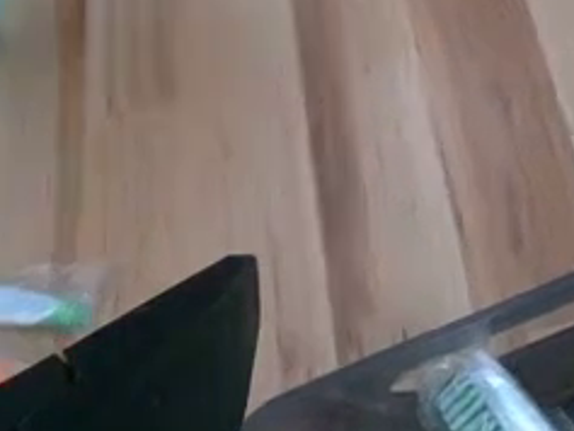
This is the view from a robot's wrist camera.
Point (420, 388) appears at a camera distance of 16.7 cm.
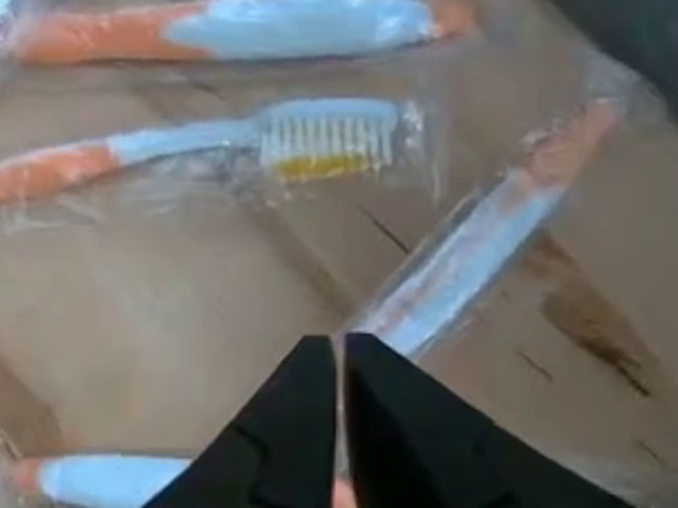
Point (620, 68) appears at a camera distance of 16.5 cm.
